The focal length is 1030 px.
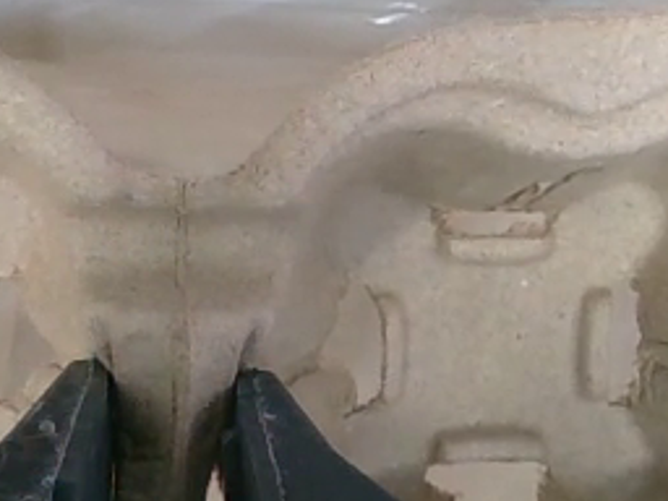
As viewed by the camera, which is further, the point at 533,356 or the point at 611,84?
the point at 533,356

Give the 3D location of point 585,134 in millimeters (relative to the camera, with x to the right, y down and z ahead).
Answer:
(32, -15, 136)

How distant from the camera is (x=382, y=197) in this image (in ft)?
0.510

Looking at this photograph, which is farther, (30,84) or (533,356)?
(533,356)

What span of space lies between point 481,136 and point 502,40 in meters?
0.012

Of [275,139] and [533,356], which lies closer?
[275,139]

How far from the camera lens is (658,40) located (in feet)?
0.439

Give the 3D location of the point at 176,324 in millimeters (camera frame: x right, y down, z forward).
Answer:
(-20, 10, 129)

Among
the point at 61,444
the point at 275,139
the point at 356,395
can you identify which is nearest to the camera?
the point at 61,444

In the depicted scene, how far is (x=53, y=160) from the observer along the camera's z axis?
12.4 cm

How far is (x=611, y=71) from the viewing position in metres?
0.133

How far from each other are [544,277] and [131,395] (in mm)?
74

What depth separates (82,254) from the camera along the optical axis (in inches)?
5.04

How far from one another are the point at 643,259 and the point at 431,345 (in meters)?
0.037

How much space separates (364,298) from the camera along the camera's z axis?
0.556 feet

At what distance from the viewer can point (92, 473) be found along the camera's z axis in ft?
0.341

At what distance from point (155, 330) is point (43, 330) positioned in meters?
0.035

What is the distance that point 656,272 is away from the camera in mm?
173

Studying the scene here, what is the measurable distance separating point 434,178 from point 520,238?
24 mm

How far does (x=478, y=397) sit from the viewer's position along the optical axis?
175 millimetres

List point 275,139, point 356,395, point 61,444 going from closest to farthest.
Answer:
point 61,444 < point 275,139 < point 356,395

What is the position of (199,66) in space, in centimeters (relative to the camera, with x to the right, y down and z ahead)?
(-2.1, -2.8, 15.8)
